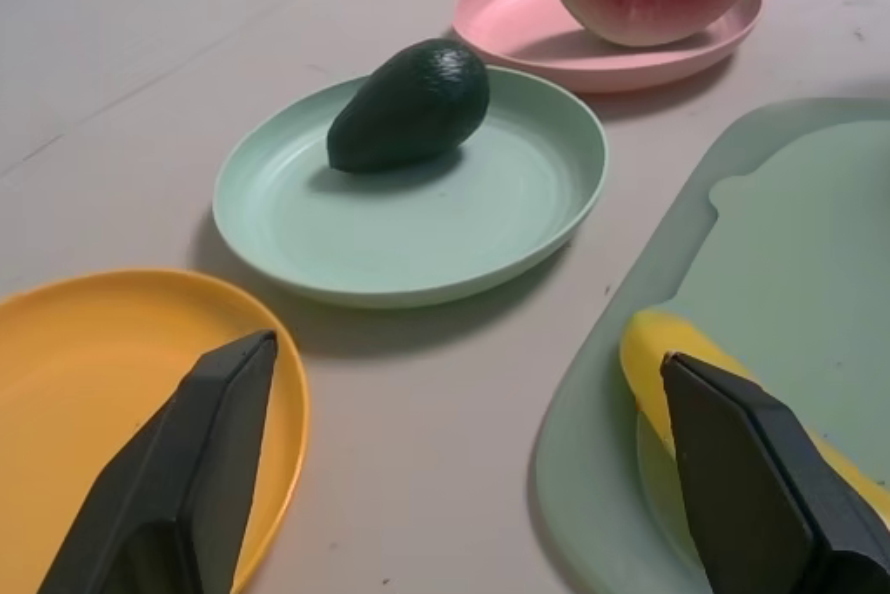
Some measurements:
[request] How long is the avocado from one end to the other, in inches?
[reply] 3.4
[request] Find the true width of the avocado. Answer in inches.
[reply] 2.1
[request] Could you check which is nearer to the camera, the avocado or the pink plate?
[reply] avocado
